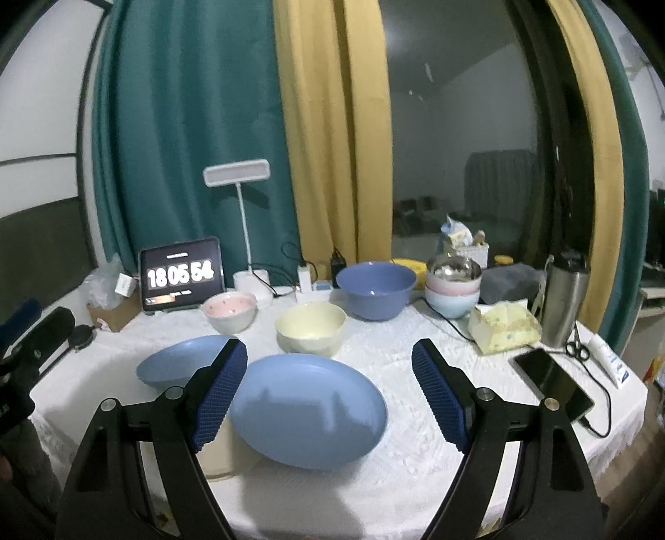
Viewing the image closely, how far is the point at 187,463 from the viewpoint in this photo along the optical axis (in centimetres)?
4.3

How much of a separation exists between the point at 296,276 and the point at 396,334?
1.153 ft

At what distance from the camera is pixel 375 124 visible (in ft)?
1.657

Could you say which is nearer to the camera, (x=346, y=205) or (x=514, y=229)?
(x=346, y=205)

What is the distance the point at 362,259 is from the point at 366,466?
0.505 m

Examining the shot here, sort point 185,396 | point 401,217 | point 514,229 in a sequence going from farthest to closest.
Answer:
point 514,229
point 401,217
point 185,396

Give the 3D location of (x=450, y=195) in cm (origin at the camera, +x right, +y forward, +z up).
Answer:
(45.7, 86.3, 28.5)

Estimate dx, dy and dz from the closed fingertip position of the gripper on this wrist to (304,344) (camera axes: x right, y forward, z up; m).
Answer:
(-0.038, 0.235, -0.072)

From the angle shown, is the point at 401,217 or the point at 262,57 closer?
the point at 262,57

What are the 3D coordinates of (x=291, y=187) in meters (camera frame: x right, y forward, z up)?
(-0.102, 0.643, 0.221)

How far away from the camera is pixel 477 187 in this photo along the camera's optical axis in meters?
0.877

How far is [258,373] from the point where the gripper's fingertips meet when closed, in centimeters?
22.8

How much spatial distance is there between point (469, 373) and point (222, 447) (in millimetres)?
358

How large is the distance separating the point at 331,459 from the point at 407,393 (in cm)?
14.9

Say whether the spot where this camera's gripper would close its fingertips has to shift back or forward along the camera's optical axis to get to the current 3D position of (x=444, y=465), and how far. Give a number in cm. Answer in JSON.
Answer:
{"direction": "forward", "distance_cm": 6.5}

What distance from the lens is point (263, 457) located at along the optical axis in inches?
8.94

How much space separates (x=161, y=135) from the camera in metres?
0.523

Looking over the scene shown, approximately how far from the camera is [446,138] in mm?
778

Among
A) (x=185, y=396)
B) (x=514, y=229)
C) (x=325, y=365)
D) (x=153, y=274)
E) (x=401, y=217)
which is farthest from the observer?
(x=514, y=229)

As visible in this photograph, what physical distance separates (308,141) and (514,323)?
1.781 ft

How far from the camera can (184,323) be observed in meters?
0.532

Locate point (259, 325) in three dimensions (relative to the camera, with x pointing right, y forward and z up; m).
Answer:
(-0.152, 0.532, -0.117)

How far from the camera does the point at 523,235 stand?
1.029 metres

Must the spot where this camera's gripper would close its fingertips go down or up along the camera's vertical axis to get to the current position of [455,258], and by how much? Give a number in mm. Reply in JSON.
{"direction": "up", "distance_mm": 64}

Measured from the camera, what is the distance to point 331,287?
63.1cm

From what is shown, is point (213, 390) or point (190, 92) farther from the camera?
point (190, 92)

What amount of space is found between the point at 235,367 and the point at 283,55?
66.9 cm
